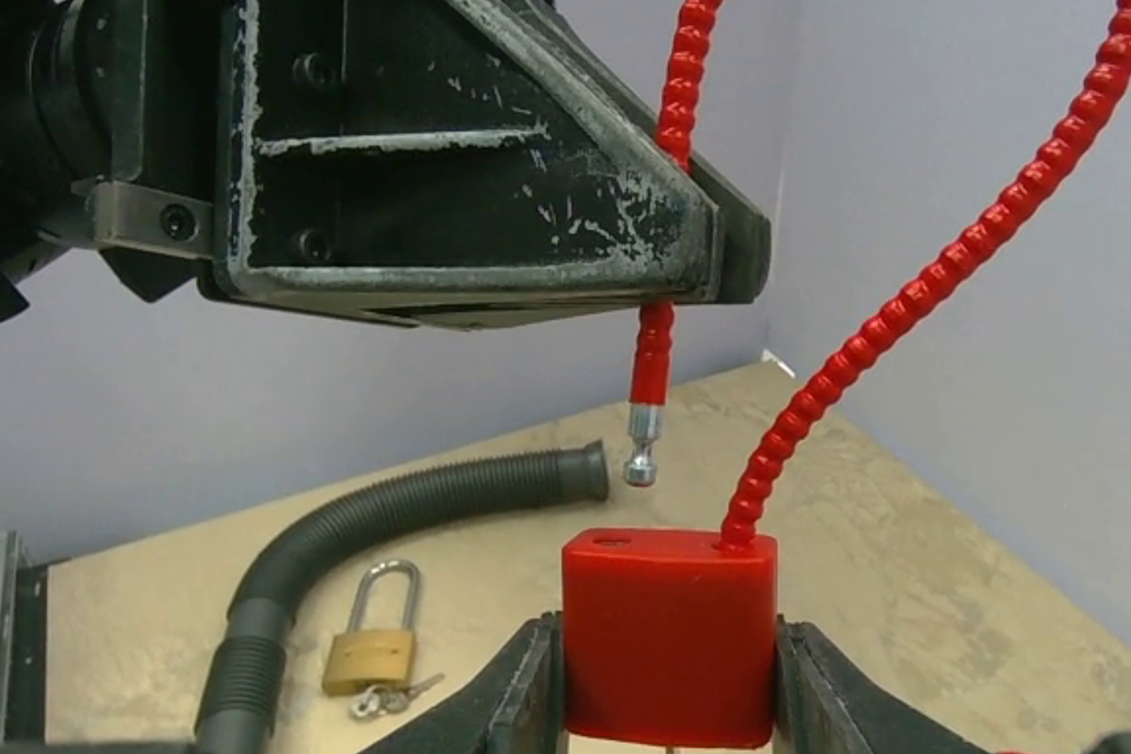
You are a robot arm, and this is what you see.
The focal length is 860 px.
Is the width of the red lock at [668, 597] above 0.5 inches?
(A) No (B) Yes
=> (B)
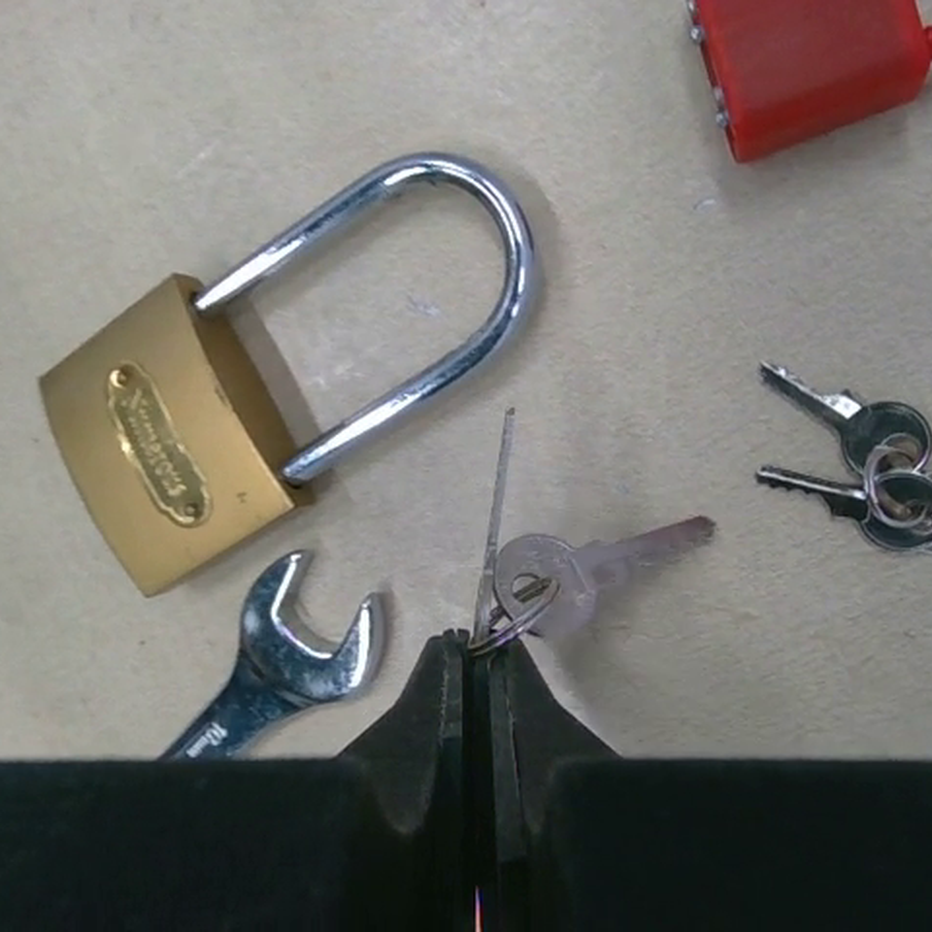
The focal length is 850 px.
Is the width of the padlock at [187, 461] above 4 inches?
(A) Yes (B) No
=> (B)
